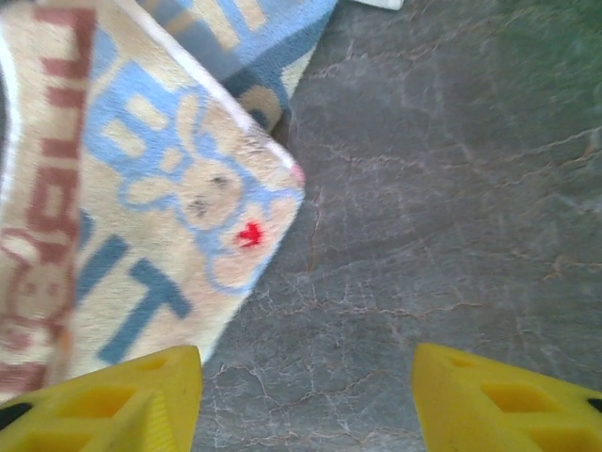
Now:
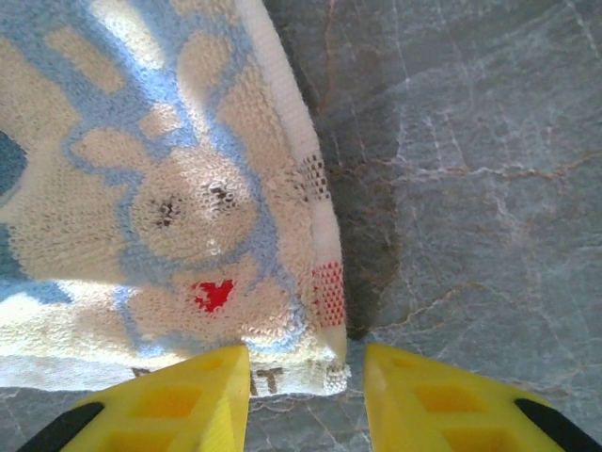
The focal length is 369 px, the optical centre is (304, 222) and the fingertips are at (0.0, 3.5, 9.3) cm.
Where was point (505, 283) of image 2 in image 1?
[397, 371]
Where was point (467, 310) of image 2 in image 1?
[378, 385]
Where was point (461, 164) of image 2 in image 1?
[375, 306]
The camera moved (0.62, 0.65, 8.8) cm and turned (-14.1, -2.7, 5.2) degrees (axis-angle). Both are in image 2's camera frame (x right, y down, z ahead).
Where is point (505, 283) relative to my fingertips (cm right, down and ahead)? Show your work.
Same point in image 1: (397, 371)
Lens distortion: small
With the camera's turn undone = (397, 371) rotated by (14.1, 2.7, -5.2) degrees = (418, 265)
Shift in x = 418 - 505 = -87 px
Pixels from centre = 418 - 304 = 114 px
Depth = (focal length * move right - pixels from centre * move ahead) / shift = (369 * 0.62 - 114 * 8.8) / (-87) = (228.78 - 1003.2) / (-87) = -774.42 / (-87) = 8.9 cm
Right of the camera = (x - centre x) * depth / focal length = (505 - 304) * 8.9 / 369 = 4.8 cm
Down from the camera = (y - centre y) * depth / focal length = (283 - 222) * 8.9 / 369 = 1.5 cm
From the fingertips = (right, down, depth) - fingertips = (4.8, 1.5, 8.9) - (0.0, 3.5, 9.3) = (4.8, -2.0, -0.4) cm
Would closing now pinch that exact spot? no
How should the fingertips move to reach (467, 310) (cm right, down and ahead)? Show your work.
Same point in image 1: (378, 385)
Lens distortion: small
With the camera's turn undone = (378, 385) rotated by (14.1, 2.7, -5.2) degrees = (400, 279)
Shift in x = 400 - 467 = -67 px
Pixels from centre = 400 - 304 = 96 px
Depth = (focal length * move right - pixels from centre * move ahead) / shift = (369 * 0.62 - 96 * 8.8) / (-67) = (228.78 - 844.8) / (-67) = -616.02 / (-67) = 9.2 cm
Right of the camera = (x - centre x) * depth / focal length = (467 - 304) * 9.2 / 369 = 4.1 cm
Down from the camera = (y - centre y) * depth / focal length = (310 - 222) * 9.2 / 369 = 2.2 cm
From the fingertips = (right, down, depth) - fingertips = (4.1, 2.2, 9.2) - (0.0, 3.5, 9.3) = (4.1, -1.3, -0.1) cm
Would closing now pinch that exact spot? maybe
